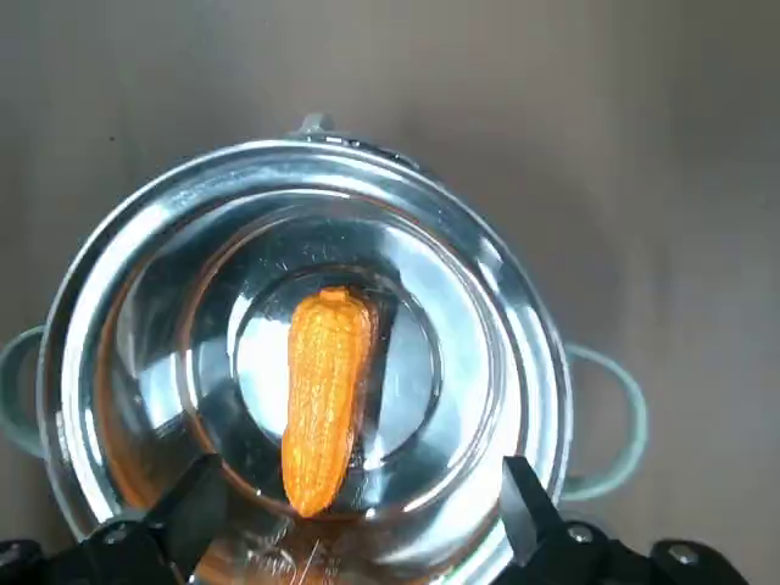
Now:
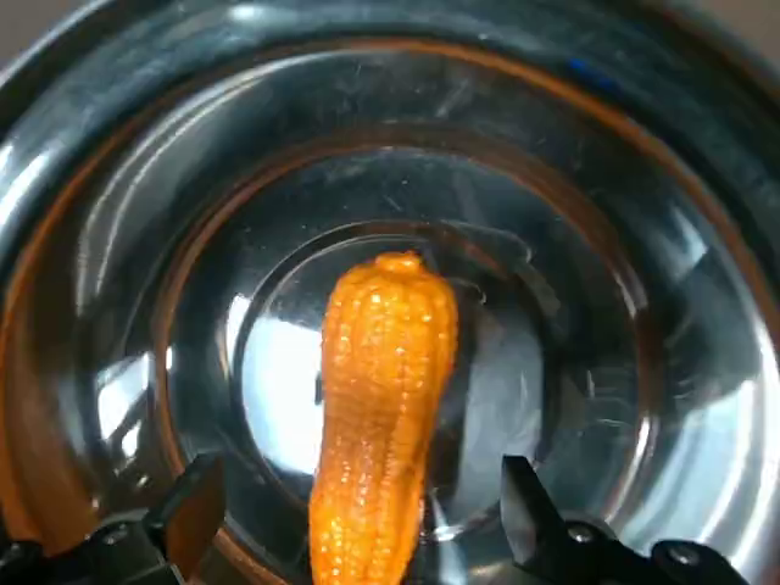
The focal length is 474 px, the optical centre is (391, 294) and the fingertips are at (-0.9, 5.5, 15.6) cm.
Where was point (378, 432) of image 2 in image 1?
[320, 395]
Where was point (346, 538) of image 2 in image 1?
[303, 459]
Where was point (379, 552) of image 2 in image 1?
[323, 467]
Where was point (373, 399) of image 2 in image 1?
[316, 376]
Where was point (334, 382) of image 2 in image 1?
[294, 366]
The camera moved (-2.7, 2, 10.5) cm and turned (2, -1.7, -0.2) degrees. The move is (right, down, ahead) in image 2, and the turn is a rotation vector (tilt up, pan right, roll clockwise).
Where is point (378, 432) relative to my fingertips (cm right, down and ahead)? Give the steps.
In image 1: (320, 395)
Lens distortion: small
Without the rotation = (320, 395) rotated by (-2, 1.7, 0.2) degrees = (333, 412)
Parallax in x = 333 - 378 = -45 px
Pixels from centre = 333 - 391 = -58 px
Depth = (focal length · move right - pixels from centre · move ahead) / parallax = (474 · (-2.7) - (-58) · 10.5) / (-45) = (-1279.8 - (-609)) / (-45) = -670.8 / (-45) = 14.9 cm
Right of the camera = (x - centre x) · depth / focal length = (378 - 391) · 14.9 / 474 = -0.4 cm
Down from the camera = (y - centre y) · depth / focal length = (432 - 294) · 14.9 / 474 = 4.3 cm
From the fingertips = (right, down, depth) - fingertips = (-0.4, 4.3, 14.9) - (-0.9, 5.5, 15.6) = (0.5, -1.2, -0.7) cm
Between the fingers? maybe
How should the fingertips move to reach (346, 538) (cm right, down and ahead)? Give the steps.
In image 1: (303, 459)
Lens distortion: small
Without the rotation = (303, 459) rotated by (-2, 1.7, 0.2) degrees = (316, 477)
Parallax in y = 477 - 538 = -61 px
Pixels from centre = 477 - 294 = 183 px
Depth = (focal length · move down - pixels from centre · move ahead) / parallax = (474 · 2 - 183 · 10.5) / (-61) = (948 - 1921.5) / (-61) = -973.5 / (-61) = 16.0 cm
Right of the camera = (x - centre x) · depth / focal length = (346 - 391) · 16.0 / 474 = -1.5 cm
Down from the camera = (y - centre y) · depth / focal length = (538 - 294) · 16.0 / 474 = 8.2 cm
From the fingertips = (right, down, depth) - fingertips = (-1.5, 8.2, 16.0) - (-0.9, 5.5, 15.6) = (-0.6, 2.7, 0.4) cm
Between the fingers? no
